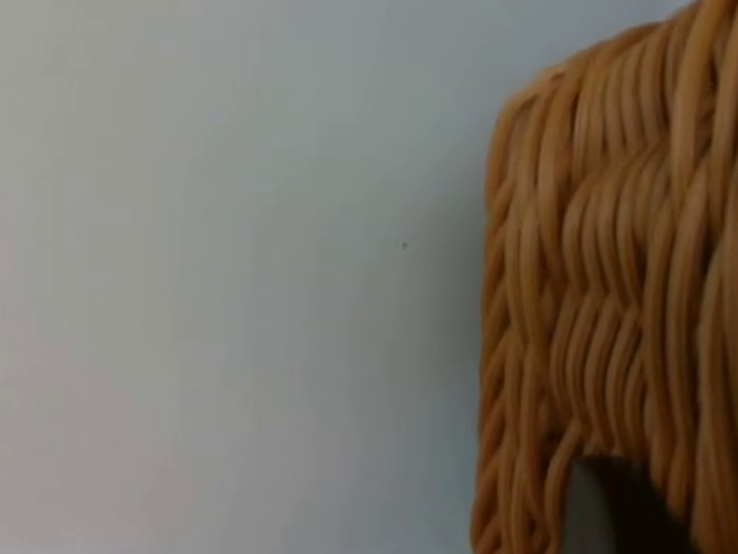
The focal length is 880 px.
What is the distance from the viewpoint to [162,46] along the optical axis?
21.0 cm

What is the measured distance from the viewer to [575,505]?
0.356 feet

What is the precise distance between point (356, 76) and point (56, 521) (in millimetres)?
133

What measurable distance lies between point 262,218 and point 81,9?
2.56 inches

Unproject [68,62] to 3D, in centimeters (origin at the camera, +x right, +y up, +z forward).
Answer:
(-6.7, 4.8, 19.6)

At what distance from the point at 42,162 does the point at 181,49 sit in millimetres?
44

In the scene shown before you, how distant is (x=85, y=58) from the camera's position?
19.8 cm

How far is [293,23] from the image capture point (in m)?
0.226

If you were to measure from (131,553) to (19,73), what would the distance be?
0.116 meters

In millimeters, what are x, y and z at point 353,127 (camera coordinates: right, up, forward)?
(-4, 40, 234)

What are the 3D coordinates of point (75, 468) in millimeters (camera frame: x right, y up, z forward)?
(-69, -45, 207)

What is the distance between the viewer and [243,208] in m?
0.223

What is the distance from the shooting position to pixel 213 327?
0.727ft

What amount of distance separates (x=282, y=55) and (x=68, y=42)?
0.177 feet

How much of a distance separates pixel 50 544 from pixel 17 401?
0.036 meters

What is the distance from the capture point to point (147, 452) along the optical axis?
0.218 metres

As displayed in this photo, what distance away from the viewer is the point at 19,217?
19.2 cm

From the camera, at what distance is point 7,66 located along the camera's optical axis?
0.187 meters
